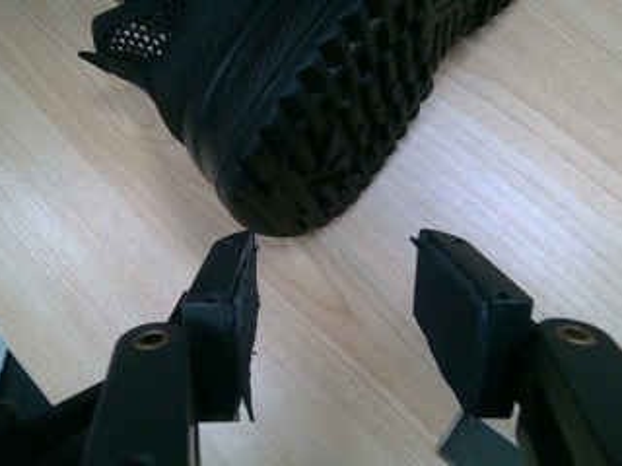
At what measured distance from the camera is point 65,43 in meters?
0.214

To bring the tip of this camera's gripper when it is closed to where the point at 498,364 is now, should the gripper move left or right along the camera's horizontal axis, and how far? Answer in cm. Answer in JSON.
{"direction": "right", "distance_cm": 2.6}

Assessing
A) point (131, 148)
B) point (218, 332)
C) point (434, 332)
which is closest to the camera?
point (218, 332)

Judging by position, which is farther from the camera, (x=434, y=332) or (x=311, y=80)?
(x=311, y=80)

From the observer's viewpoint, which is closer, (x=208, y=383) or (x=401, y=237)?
(x=208, y=383)

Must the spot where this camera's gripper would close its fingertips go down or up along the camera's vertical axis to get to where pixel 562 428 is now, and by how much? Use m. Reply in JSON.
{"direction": "down", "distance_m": 0.018}

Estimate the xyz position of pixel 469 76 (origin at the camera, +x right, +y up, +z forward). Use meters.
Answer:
(0.075, 0.075, 0.202)

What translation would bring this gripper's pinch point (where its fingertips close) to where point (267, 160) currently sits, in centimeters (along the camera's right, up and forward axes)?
(-1.9, 3.0, 1.0)

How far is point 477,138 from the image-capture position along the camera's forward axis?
0.195m

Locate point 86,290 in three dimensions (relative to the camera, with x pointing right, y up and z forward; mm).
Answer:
(-101, -26, 186)

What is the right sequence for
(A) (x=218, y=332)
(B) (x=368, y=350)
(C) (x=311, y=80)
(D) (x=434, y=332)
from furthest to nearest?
(B) (x=368, y=350)
(C) (x=311, y=80)
(D) (x=434, y=332)
(A) (x=218, y=332)

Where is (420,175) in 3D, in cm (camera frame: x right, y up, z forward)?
(5.0, 2.6, 19.3)

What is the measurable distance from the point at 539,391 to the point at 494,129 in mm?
155

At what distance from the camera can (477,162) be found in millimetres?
193

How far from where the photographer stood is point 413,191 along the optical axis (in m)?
0.191

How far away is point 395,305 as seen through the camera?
0.594 ft

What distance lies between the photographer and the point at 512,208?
0.188 m

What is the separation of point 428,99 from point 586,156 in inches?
2.94

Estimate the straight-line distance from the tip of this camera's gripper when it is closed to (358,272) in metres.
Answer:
0.074

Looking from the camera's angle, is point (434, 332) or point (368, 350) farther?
point (368, 350)

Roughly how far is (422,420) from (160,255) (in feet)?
0.433

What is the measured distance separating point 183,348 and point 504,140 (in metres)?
0.180

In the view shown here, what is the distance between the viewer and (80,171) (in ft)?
0.651

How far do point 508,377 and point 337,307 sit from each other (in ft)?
0.359

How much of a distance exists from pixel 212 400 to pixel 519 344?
0.178 feet

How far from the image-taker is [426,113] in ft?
0.652

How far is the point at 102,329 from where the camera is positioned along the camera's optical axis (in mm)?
183
